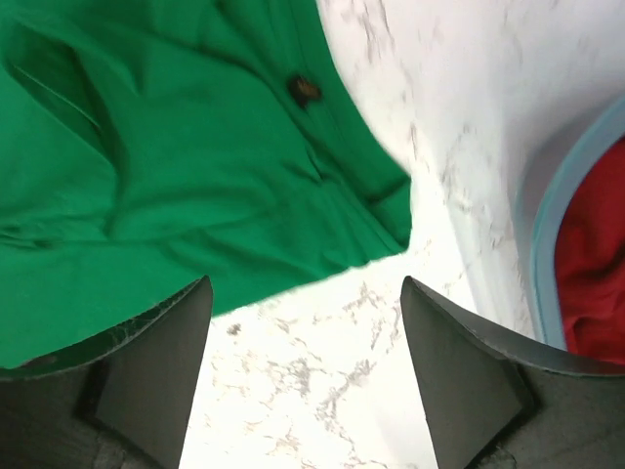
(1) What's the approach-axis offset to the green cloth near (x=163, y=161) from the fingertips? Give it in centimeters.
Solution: 9.1 cm along the approach axis.
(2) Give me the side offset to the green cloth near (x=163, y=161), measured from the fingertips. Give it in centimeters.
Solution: Something like 8.1 cm left.
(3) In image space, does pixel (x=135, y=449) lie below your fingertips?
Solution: Yes.
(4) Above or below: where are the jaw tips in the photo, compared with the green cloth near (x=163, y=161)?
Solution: The jaw tips appear below the green cloth near (x=163, y=161) in the photo.
